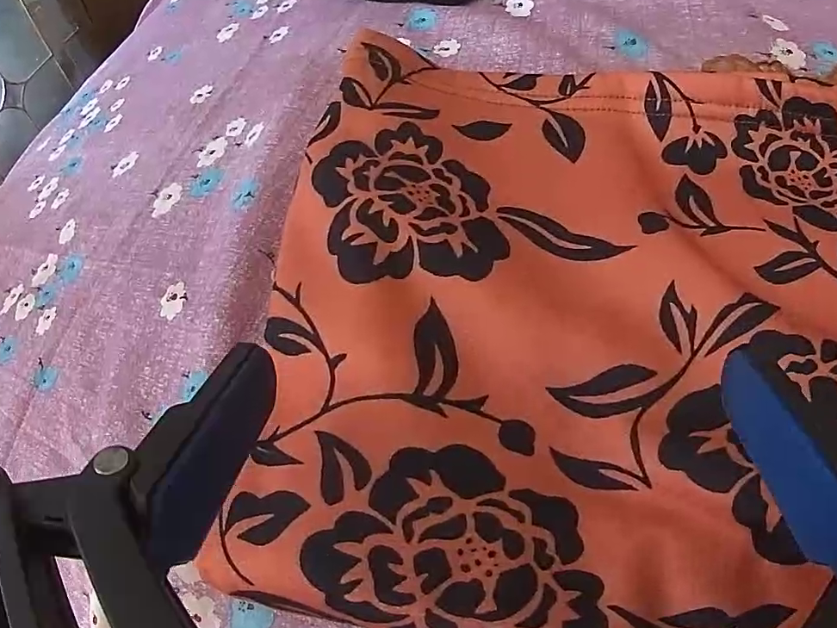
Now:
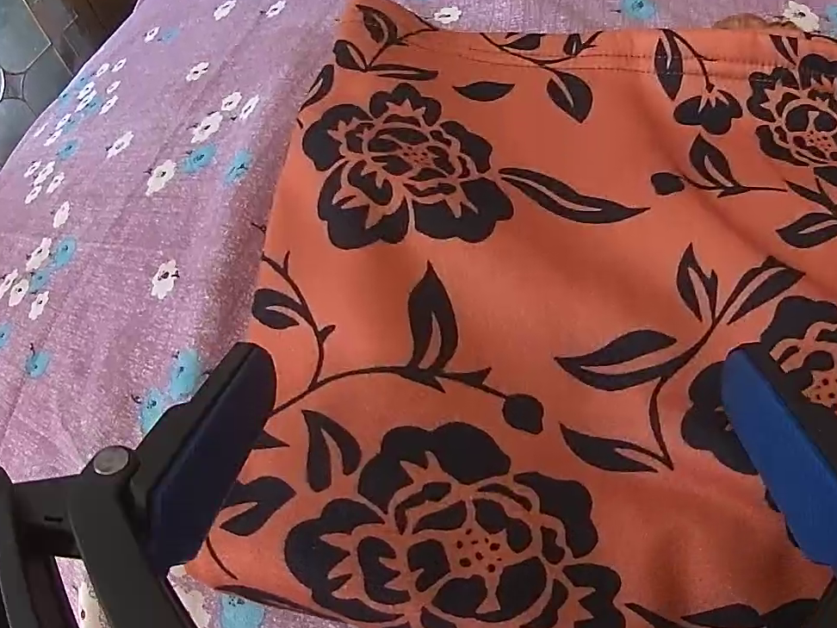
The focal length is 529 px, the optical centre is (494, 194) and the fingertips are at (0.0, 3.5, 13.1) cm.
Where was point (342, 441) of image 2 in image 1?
[353, 459]
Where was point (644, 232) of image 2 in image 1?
[630, 269]
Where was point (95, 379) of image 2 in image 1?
[105, 395]
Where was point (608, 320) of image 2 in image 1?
[595, 354]
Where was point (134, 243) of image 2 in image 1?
[142, 263]
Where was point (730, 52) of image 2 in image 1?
[717, 94]
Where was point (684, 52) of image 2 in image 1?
[672, 94]
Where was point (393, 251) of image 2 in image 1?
[399, 286]
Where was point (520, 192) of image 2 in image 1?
[516, 231]
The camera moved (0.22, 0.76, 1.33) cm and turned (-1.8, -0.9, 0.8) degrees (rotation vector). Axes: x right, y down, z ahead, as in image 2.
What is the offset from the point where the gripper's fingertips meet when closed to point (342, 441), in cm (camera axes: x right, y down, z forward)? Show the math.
Same point in image 1: (353, 459)
Lens distortion: large, but it mostly cancels out here
With the camera's turn undone = (353, 459) rotated by (1.8, 0.9, -0.8) degrees = (367, 439)
Disparity in x = 367 − 342 = 25 px
Pixels from centre = 367 − 494 = -127 px
Depth = (focal length × move right − pixels from centre × move ahead) / disparity = (529 × 0.22 − (-127) × 1.33) / 25 = (116.38 − (-168.91)) / 25 = 285.29 / 25 = 11.4 cm
Right of the camera ≈ -3.7 cm
Down from the camera ≈ 5.9 cm
From the fingertips = (right, down, depth) − fingertips = (-3.7, 5.9, 11.4) − (0.0, 3.5, 13.1) = (-3.7, 2.4, -1.7) cm
Would the fingertips close on that exact spot? no
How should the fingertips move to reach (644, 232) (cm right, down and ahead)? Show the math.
Same point in image 1: (630, 269)
Lens distortion: too large to triangulate
Depth by eye ≈ 15.7 cm
Right of the camera ≈ 4.6 cm
Down from the camera ≈ 1.1 cm
From the fingertips = (right, down, depth) − fingertips = (4.6, 1.1, 15.7) − (0.0, 3.5, 13.1) = (4.6, -2.4, 2.6) cm
Would the fingertips close on that exact spot? no
